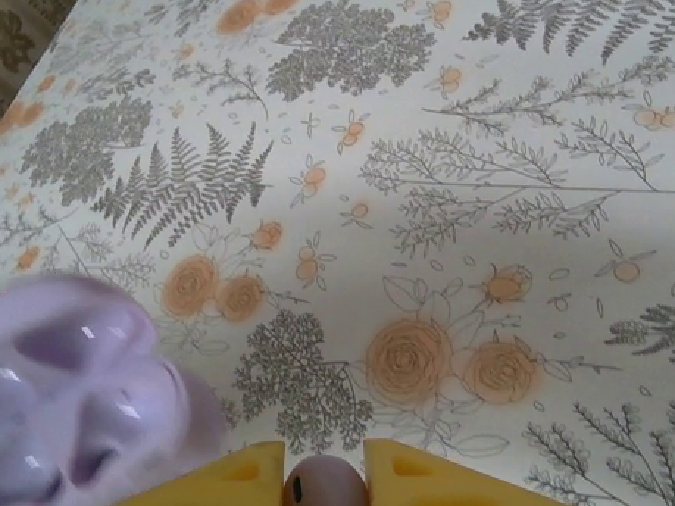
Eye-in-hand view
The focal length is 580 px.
Does the surface at x=518, y=462 appear closer to the camera than the surface at x=8, y=368 in this picture? Reply YES or NO. NO
Let me check the distance from the surface at x=512, y=315 to the surface at x=8, y=368. (Unit: m) It comes to 0.201 meters.
camera to the surface at x=512, y=315 distance pls
(Unit: m) Around 0.248 meters.
How much distance separates the camera from the surface at x=84, y=269, in m? Estimated at 0.394 meters.
Estimate the camera's range to the surface at x=341, y=453. (Unit: m) I'd say 0.252 meters.
Compute the depth of the surface at x=186, y=386 in camera coordinates. (Unit: m) Depth: 0.097 meters.
How far is the surface at x=83, y=124 from where the picture was taken, in m? Looks like 0.489 meters.
